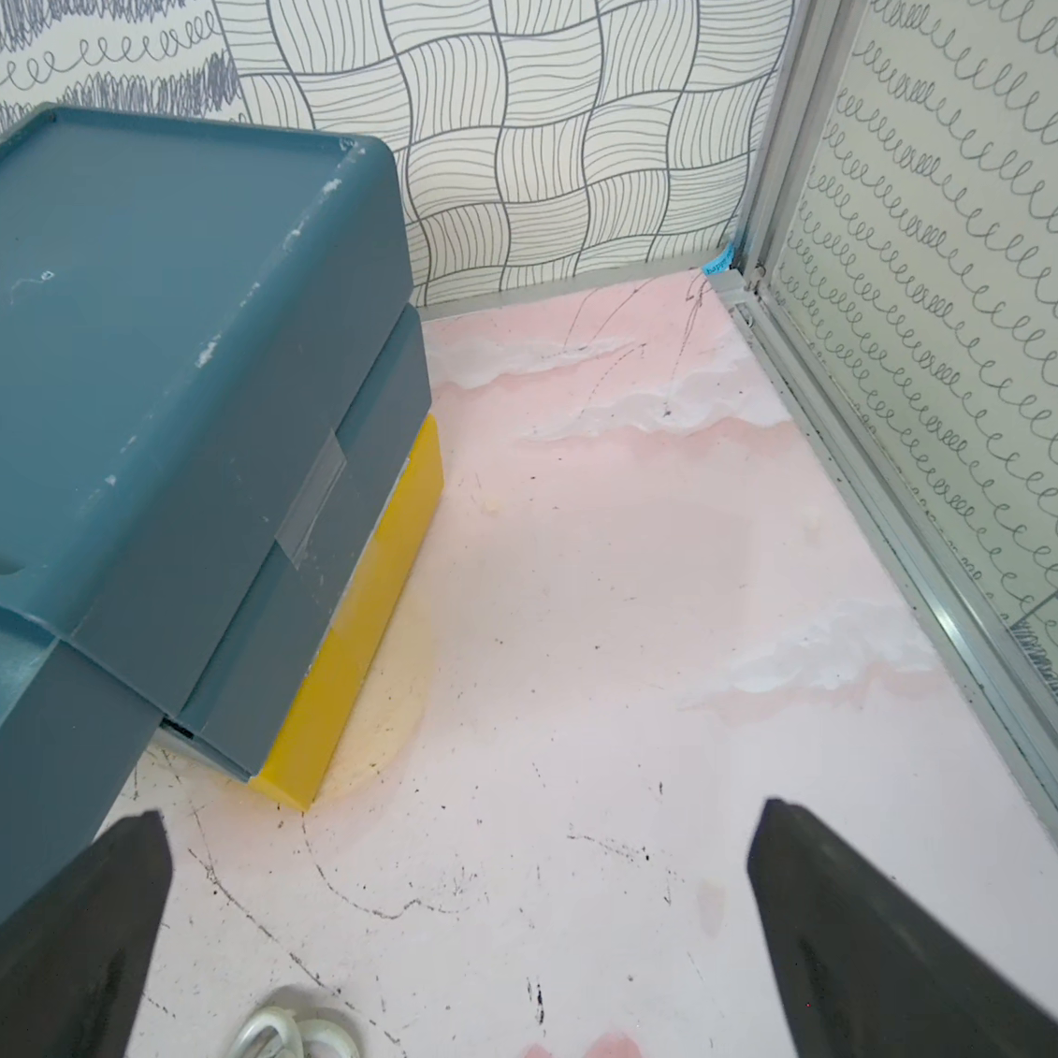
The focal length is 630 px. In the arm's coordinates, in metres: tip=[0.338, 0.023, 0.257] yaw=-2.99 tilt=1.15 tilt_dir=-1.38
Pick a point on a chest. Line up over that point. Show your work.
Chest: at (48, 325)
Where the gripper would land: (503, 969)
Error right in the image ≈ -0.136 m
Error up in the image ≈ 0.147 m
Image right, in the arm's axes = (cos(yaw), sin(yaw)) = (cos(-2.99), sin(-2.99)) = (-0.989, -0.151)
Image up, in the arm's axes = (-sin(yaw), cos(yaw)) = (0.151, -0.989)
Move = error right × image right + error up × image up = -0.136 × (-0.989, -0.151) + 0.147 × (0.151, -0.989) = (0.157, -0.125) m
Goal = tip + move = (0.338, 0.023) + (0.157, -0.125) = (0.495, -0.102) m
Length of the move = √(0.157² + (-0.125)²) = 0.201 m
Lined up to begin with (within 0.02 m)? 0.201 ≥ 0.02, so no
